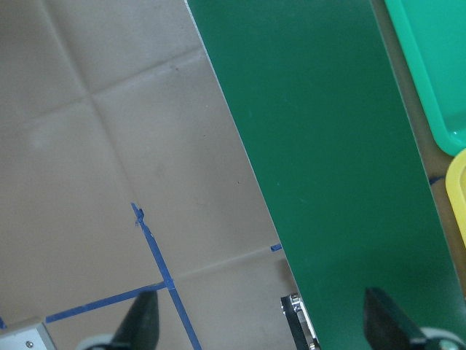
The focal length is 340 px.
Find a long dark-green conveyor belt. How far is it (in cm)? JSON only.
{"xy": [301, 65], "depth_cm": 30.0}
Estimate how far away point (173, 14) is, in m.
0.368
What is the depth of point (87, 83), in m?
0.391
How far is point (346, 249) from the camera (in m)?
0.327
